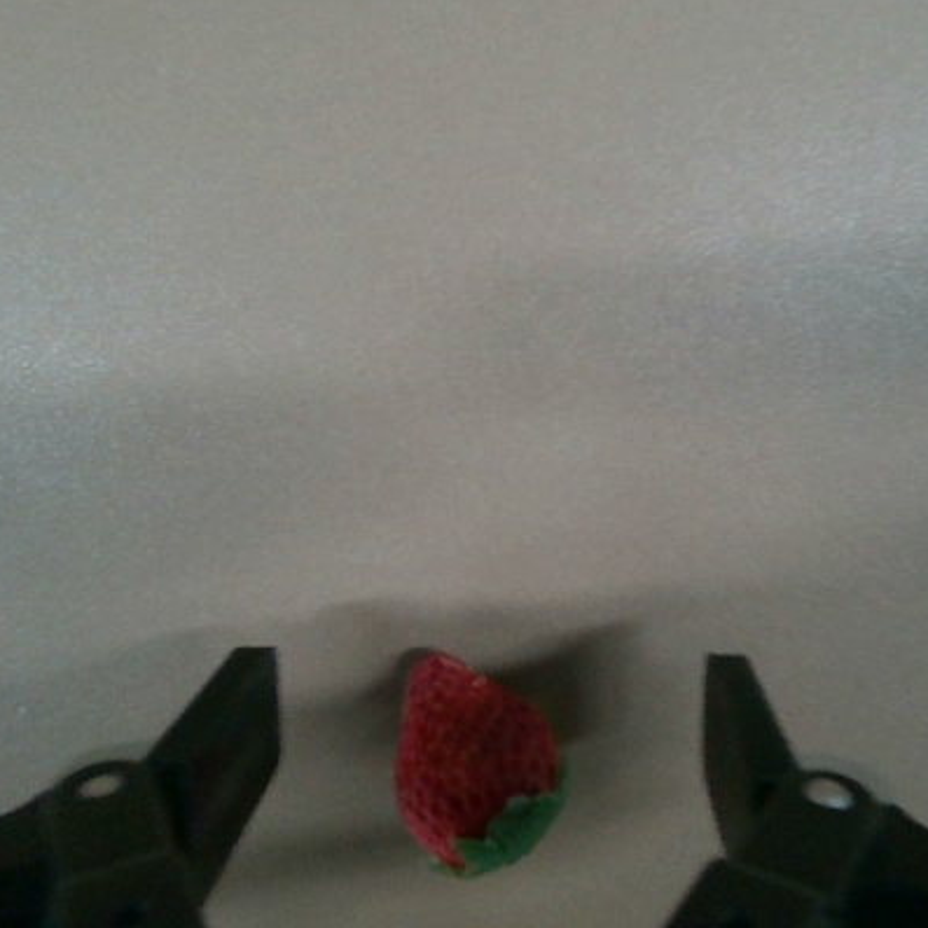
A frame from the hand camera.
- Is the breadth of the strawberry at (475, 765) smaller than 6 centimeters?
- yes
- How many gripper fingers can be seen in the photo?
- Two gripper fingers can be seen.
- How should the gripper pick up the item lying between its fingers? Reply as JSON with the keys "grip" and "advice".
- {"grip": "gentle", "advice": "Centre the fingers on either side of it, close slowly and stop at light contact so it isn't crushed."}
- Camera distance of the strawberry at (475, 765)?
- around 14.7 centimeters
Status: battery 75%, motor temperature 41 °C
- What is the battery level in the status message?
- The battery level is 75%.
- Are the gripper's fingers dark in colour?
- Yes, the gripper's fingers are dark.
